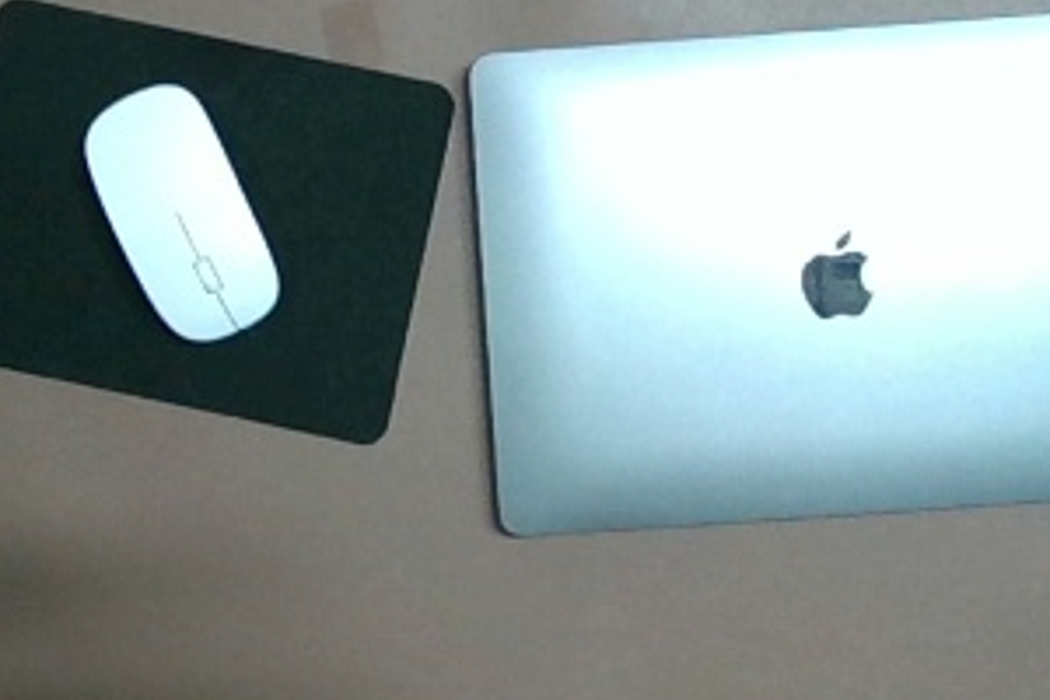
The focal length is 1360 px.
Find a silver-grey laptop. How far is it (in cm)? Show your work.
Location: (862, 271)
Endpoints: (818, 31), (852, 513)
Size in pixels = √((852 - 818)² + (513 - 31)²) = 483 px
Actual size ≈ 21.0 cm
Depth = focal length · actual size / size in pixels = 1360 · 21.0 / 483 = 59.1 cm
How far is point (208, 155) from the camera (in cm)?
58.2
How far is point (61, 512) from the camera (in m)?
0.616
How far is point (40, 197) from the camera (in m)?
0.604
